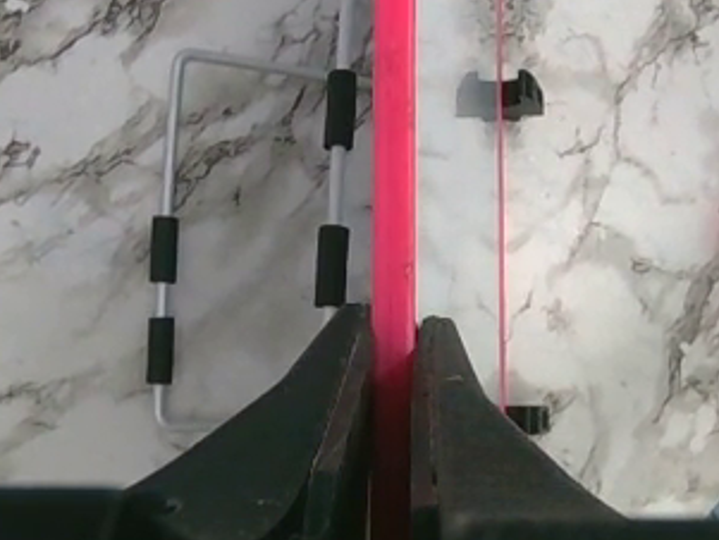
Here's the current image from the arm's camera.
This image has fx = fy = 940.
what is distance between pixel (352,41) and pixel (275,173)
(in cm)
About 7.2 cm apart.
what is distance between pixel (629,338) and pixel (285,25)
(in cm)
About 23.1 cm apart.
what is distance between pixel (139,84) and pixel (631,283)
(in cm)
About 26.1 cm apart.
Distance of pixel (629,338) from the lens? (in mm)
473 mm.
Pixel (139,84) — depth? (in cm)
Around 38.2 cm.
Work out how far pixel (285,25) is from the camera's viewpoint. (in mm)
Close to 409 mm.
